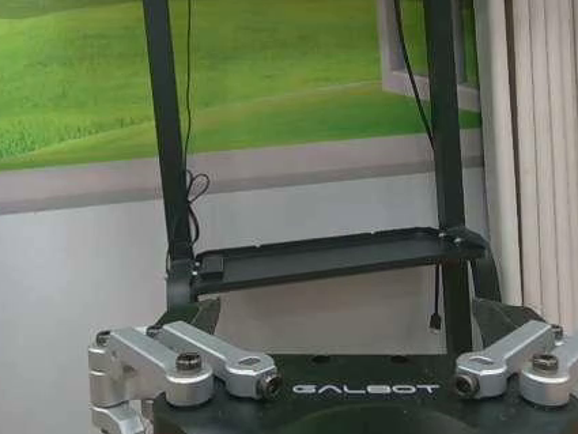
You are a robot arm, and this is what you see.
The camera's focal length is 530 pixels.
Operator: Guess how far the TV stand at column 314, row 249 is from the lens. (Unit: meters)
Robot: Roughly 0.971 m.
Operator: Guess how far the surface at column 465, row 12 is from the lens. (Unit: meters)
Robot: Roughly 1.060 m.
Operator: Guess how far the surface at column 135, row 246 is from the lens. (Unit: meters)
Robot: Roughly 1.090 m.
Operator: Guess how far the surface at column 425, row 117 is from the lens. (Unit: meters)
Robot: Roughly 1.082 m.
Operator: Guess how far the surface at column 476, row 63 is from the lens. (Unit: meters)
Robot: Roughly 1.076 m.
Operator: Guess how far the surface at column 367, row 161 is from the lens. (Unit: meters)
Robot: Roughly 1.102 m.
Operator: Is the surface at column 204, row 104 at less than 0.64 m from the camera?
Robot: Nope.
